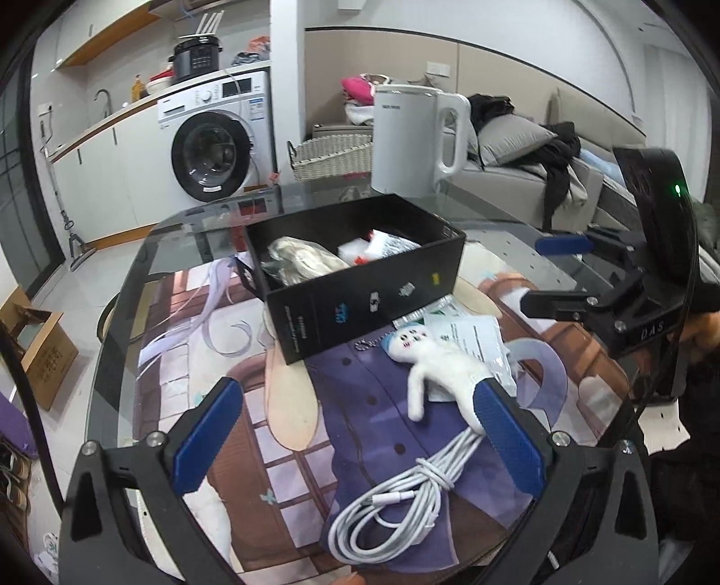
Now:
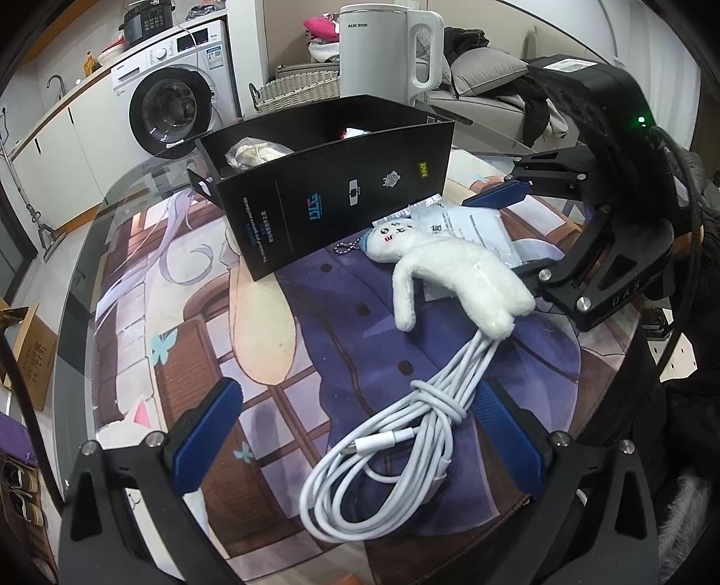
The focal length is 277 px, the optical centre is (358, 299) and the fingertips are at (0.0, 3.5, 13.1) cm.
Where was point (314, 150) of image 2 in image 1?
[345, 270]
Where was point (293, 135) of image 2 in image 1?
[326, 229]
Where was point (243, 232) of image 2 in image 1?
[281, 328]
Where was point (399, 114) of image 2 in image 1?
[420, 219]
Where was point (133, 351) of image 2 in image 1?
[176, 403]
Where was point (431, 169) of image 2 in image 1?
[442, 278]
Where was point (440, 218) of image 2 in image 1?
[448, 328]
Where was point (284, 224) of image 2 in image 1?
[315, 325]
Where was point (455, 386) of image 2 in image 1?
[447, 465]
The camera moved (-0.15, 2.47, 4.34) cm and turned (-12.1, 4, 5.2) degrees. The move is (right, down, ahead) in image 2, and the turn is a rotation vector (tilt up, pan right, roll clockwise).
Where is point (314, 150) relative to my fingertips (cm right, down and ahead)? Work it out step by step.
Same point in image 1: (345, 270)
Lens distortion: too large to triangulate
Depth ~ 13.2 cm
Right of the camera ~ -2.3 cm
Down from the camera ~ -8.0 cm
From the fingertips = (right, down, depth) - fingertips = (-2.3, -8.0, 13.2) - (0.0, 3.5, 13.1) = (-2.3, -11.5, 0.1) cm
Is that point where the fingertips would close? no
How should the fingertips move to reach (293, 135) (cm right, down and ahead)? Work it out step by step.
Same point in image 1: (326, 229)
Lens distortion: too large to triangulate
Depth ~ 22.0 cm
Right of the camera ~ -6.1 cm
Down from the camera ~ -15.3 cm
From the fingertips = (right, down, depth) - fingertips = (-6.1, -15.3, 22.0) - (0.0, 3.5, 13.1) = (-6.1, -18.8, 8.9) cm
Is that point where the fingertips would close? no
